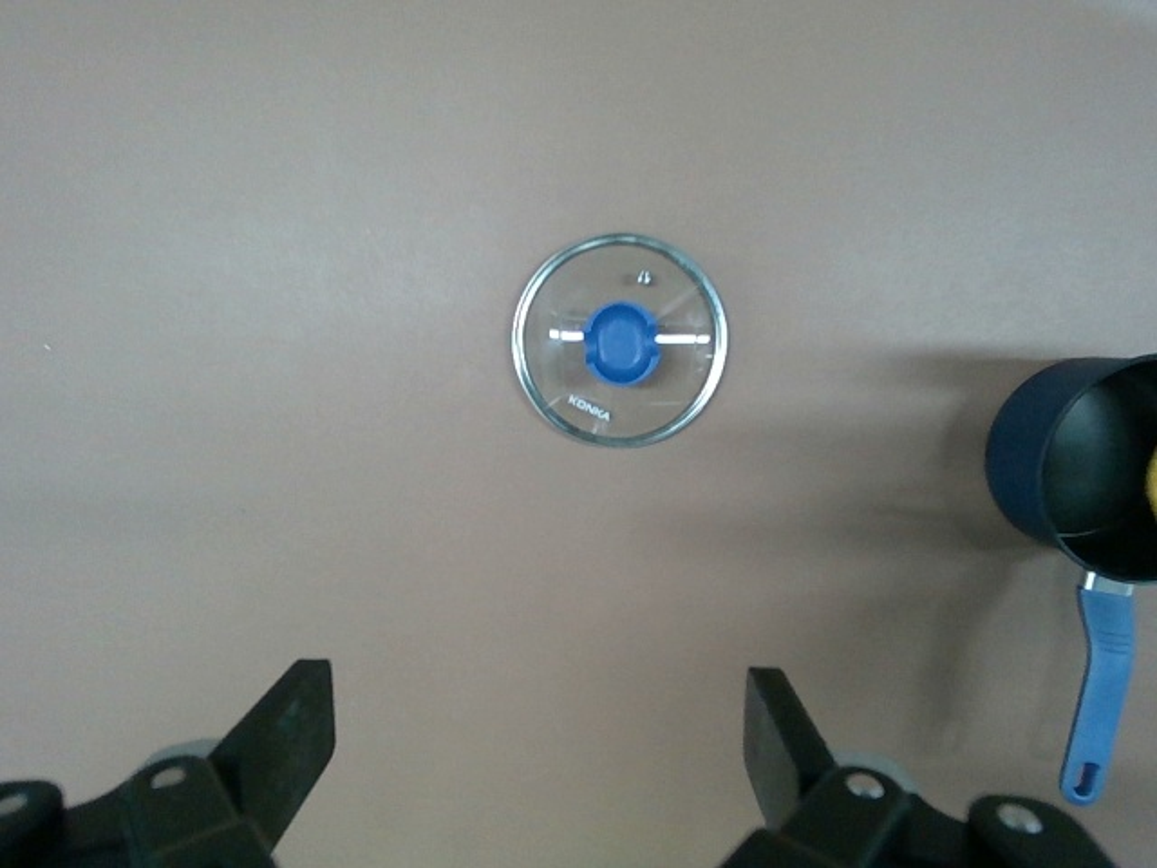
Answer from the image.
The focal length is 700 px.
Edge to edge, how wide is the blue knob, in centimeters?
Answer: 5.4 centimeters.
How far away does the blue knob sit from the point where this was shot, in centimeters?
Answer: 51.7 centimeters.
